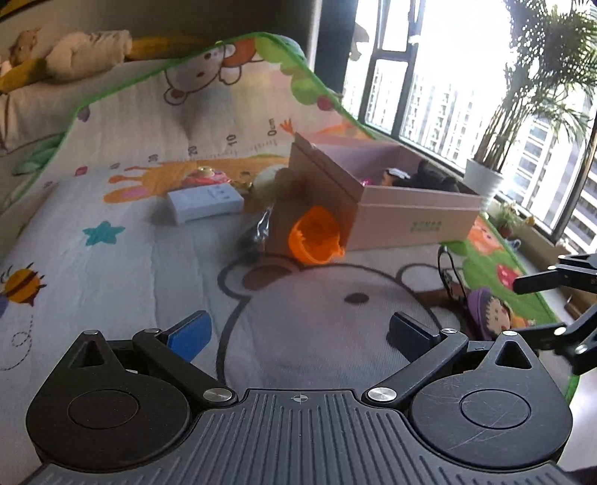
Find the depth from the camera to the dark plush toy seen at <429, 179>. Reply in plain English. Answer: The distance between the lens and the dark plush toy seen at <429, 179> is 31.8 centimetres.
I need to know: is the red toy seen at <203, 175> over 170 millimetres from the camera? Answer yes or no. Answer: Yes
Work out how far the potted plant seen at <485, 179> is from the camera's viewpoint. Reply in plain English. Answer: The potted plant seen at <485, 179> sits 150.1 centimetres from the camera.
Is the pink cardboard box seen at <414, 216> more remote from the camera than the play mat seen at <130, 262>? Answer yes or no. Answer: Yes
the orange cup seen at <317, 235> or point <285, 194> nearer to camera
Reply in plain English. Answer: In the depth comparison of the orange cup seen at <317, 235> and point <285, 194>, the closer one is the orange cup seen at <317, 235>.
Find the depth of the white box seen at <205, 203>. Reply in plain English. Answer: The camera sees the white box seen at <205, 203> at a depth of 27.1 centimetres.
